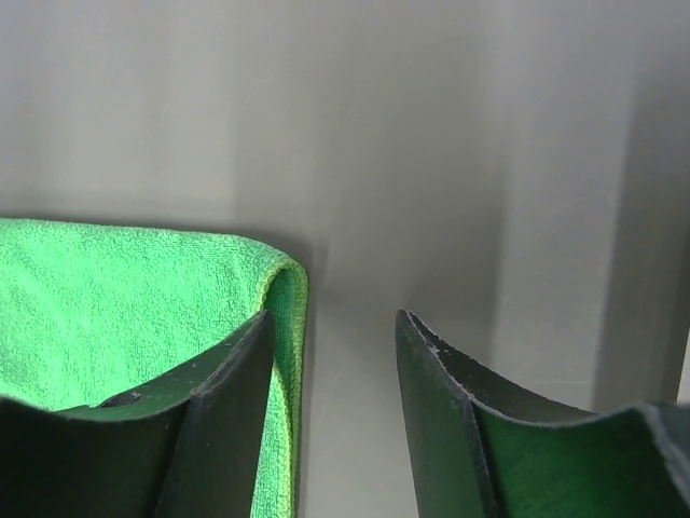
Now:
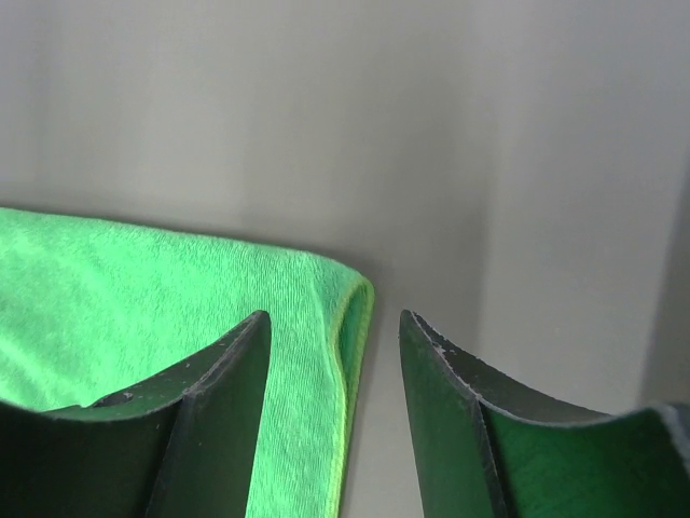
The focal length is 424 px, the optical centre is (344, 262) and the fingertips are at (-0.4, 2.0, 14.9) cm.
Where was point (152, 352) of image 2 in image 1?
[94, 353]
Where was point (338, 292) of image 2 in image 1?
[258, 275]
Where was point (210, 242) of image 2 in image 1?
[135, 233]
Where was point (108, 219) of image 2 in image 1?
[35, 218]
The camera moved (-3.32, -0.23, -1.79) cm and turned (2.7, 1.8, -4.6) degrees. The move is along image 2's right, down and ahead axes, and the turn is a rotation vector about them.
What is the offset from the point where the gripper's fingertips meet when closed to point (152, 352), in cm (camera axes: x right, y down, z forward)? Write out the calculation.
In image 1: (94, 353)
Lens distortion: small
Without the rotation = (94, 353) rotated by (-2.7, -1.8, 4.6) degrees = (65, 355)
Shift in x = 65 − 152 = -87 px
Pixels from centre = 65 − 344 = -279 px
Depth = (focal length × move right − pixels from centre × move ahead) ÷ shift = (424 × (-3.32) − (-279) × (-1.79)) ÷ (-87) = (-1407.68 − 499.41) ÷ (-87) = -1907.09 ÷ (-87) = 21.9 cm
Right of the camera = (x − centre x) × depth ÷ focal length = (152 − 344) × 21.9 ÷ 424 = -9.9 cm
Down from the camera = (y − centre y) × depth ÷ focal length = (352 − 262) × 21.9 ÷ 424 = 4.6 cm
Offset = (right, down, depth) − fingertips = (-9.9, 4.6, 21.9) − (-0.4, 2.0, 14.9) = (-9.5, 2.6, 7.0) cm
Would closing now pinch that exact spot? no
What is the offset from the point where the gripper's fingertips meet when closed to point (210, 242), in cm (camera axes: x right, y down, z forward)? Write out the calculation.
In image 1: (135, 233)
Lens distortion: small
Without the rotation = (135, 233) rotated by (-2.7, -1.8, 4.6) degrees = (121, 235)
Shift in x = 121 − 210 = -89 px
Pixels from centre = 121 − 344 = -223 px
Depth = (focal length × move right − pixels from centre × move ahead) ÷ shift = (424 × (-3.32) − (-223) × (-1.79)) ÷ (-89) = (-1407.68 − 399.17) ÷ (-89) = -1806.85 ÷ (-89) = 20.3 cm
Right of the camera = (x − centre x) × depth ÷ focal length = (210 − 344) × 20.3 ÷ 424 = -6.4 cm
Down from the camera = (y − centre y) × depth ÷ focal length = (242 − 262) × 20.3 ÷ 424 = -1.0 cm
Offset = (right, down, depth) − fingertips = (-6.4, -1.0, 20.3) − (-0.4, 2.0, 14.9) = (-6.0, -3.0, 5.4) cm
Would closing now pinch that exact spot? no
